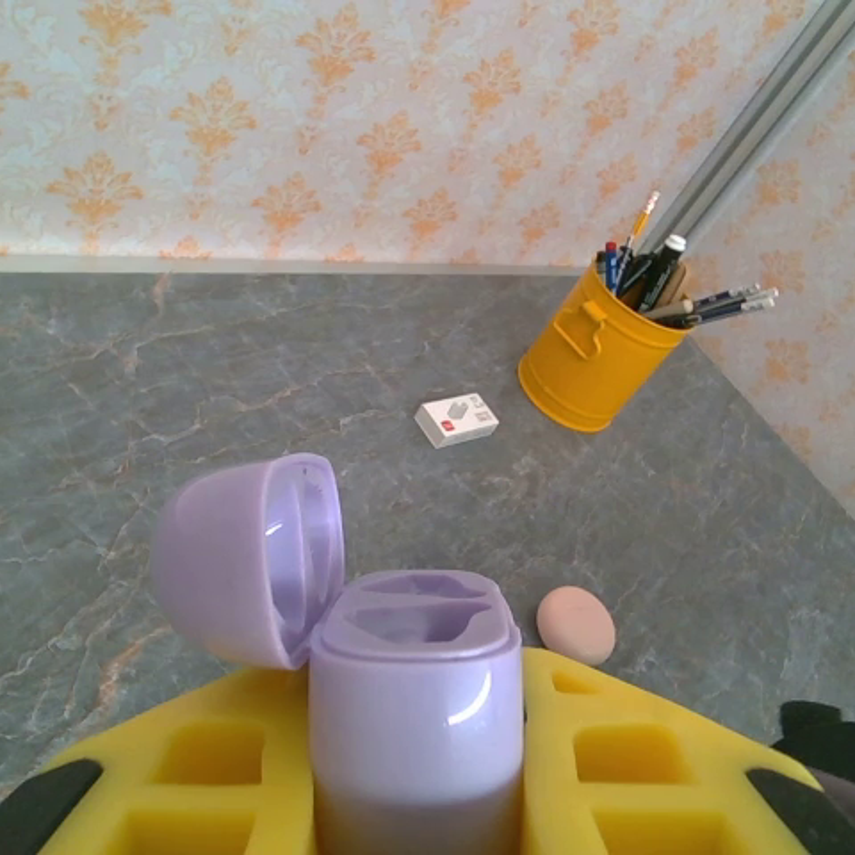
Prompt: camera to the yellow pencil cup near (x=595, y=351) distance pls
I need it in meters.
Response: 0.51 m

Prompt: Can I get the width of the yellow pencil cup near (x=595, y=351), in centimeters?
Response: 8 cm

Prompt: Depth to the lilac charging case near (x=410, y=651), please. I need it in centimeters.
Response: 6 cm

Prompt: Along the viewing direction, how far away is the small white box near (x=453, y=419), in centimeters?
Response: 49 cm

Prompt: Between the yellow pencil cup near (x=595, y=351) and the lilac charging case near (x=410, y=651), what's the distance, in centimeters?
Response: 47 cm

